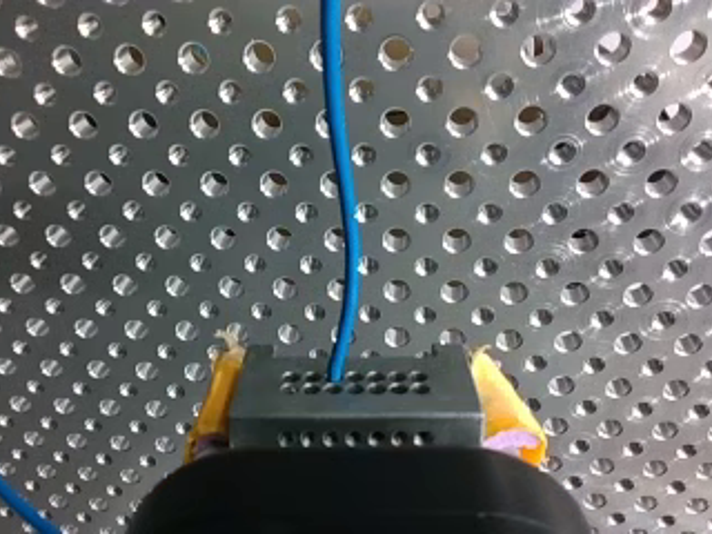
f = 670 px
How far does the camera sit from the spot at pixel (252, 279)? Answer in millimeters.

240 millimetres.

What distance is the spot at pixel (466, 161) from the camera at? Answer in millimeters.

211 millimetres.

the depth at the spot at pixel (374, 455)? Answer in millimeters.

82 millimetres.

